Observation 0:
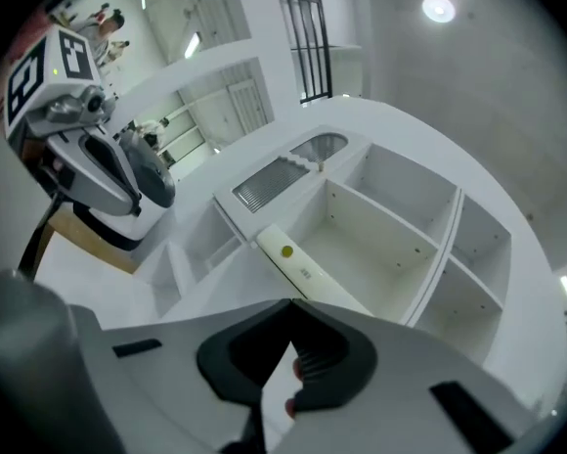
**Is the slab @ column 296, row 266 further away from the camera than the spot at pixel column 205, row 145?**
no

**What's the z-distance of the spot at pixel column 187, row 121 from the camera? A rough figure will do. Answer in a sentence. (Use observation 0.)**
The spot at pixel column 187, row 121 is at a depth of 4933 millimeters.

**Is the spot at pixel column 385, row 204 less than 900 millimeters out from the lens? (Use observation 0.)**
yes

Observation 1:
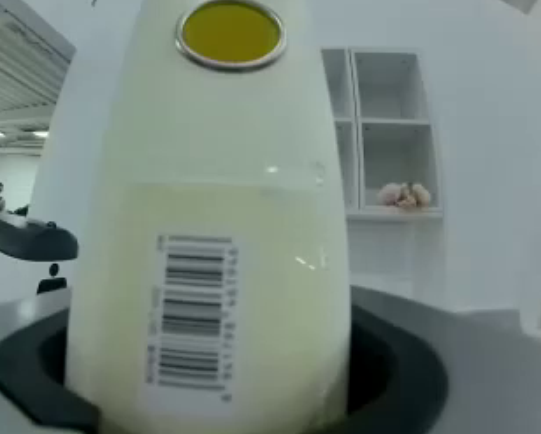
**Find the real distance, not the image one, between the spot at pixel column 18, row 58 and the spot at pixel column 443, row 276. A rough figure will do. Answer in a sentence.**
The 3D distance between the spot at pixel column 18, row 58 and the spot at pixel column 443, row 276 comes to 3472 millimeters.

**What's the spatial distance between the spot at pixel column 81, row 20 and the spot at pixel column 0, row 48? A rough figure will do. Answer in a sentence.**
Taking depth into account, the spot at pixel column 81, row 20 and the spot at pixel column 0, row 48 are 1018 millimeters apart.

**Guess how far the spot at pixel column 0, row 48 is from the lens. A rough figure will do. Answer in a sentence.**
The spot at pixel column 0, row 48 sits 1316 millimeters from the camera.

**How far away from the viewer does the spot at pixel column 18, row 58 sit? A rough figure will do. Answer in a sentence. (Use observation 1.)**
Along the camera's viewing axis, the spot at pixel column 18, row 58 is 1525 millimeters out.

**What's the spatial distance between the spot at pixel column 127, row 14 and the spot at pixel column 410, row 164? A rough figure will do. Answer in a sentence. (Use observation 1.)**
The spot at pixel column 127, row 14 and the spot at pixel column 410, row 164 are 1986 millimeters apart.

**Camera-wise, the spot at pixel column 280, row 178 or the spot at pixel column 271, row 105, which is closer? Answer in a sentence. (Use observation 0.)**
Of the spot at pixel column 280, row 178 and the spot at pixel column 271, row 105, the one in front from the camera's view is the spot at pixel column 280, row 178.

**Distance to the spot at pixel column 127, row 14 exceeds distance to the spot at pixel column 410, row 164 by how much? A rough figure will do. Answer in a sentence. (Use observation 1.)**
Subtracting the depth of the spot at pixel column 410, row 164 from that of the spot at pixel column 127, row 14 gives 299 millimeters.

